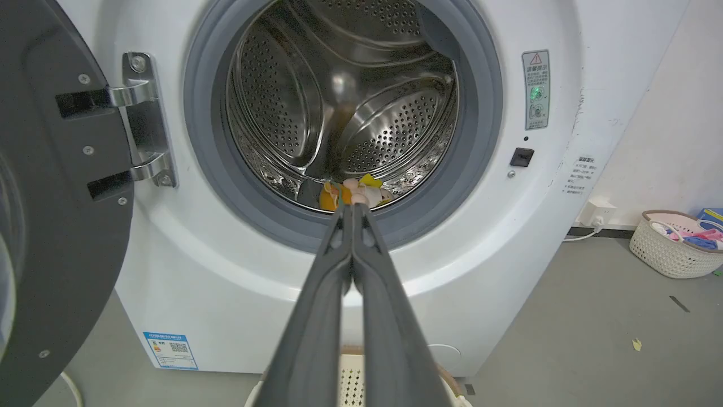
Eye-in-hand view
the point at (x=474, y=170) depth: 32.6 centimetres.
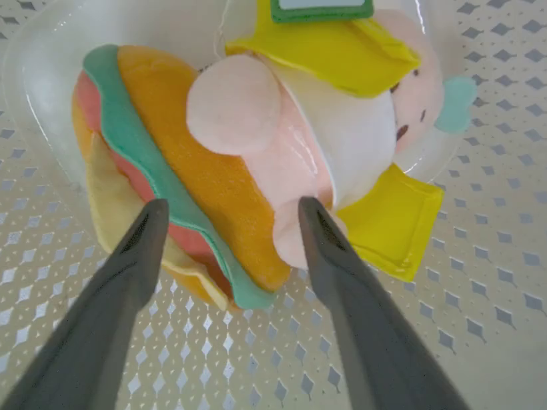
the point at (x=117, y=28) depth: 17.0 centimetres.
